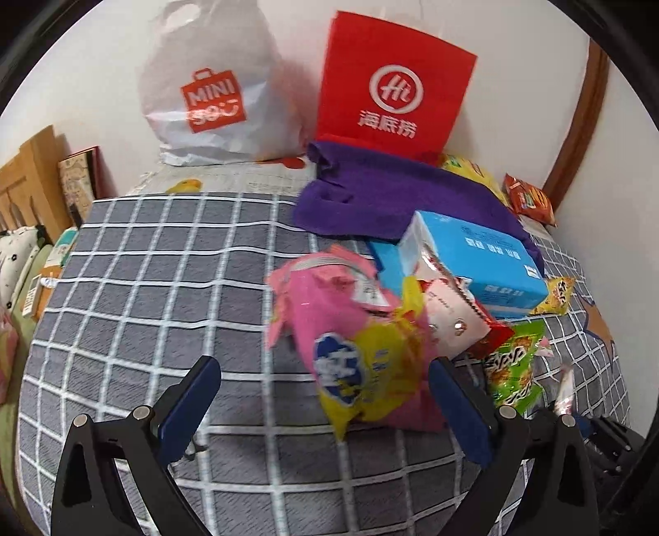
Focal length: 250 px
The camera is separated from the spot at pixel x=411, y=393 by 11.3 centimetres.
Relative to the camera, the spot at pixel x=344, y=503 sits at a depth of 10.9 centimetres.
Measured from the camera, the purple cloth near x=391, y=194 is 34.1 centimetres away.
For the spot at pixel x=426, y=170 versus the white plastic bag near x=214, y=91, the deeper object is the spot at pixel x=426, y=170.
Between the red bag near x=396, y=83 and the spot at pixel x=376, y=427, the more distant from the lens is the red bag near x=396, y=83.
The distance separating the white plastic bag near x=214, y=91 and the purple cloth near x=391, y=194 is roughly 29.8 centimetres.
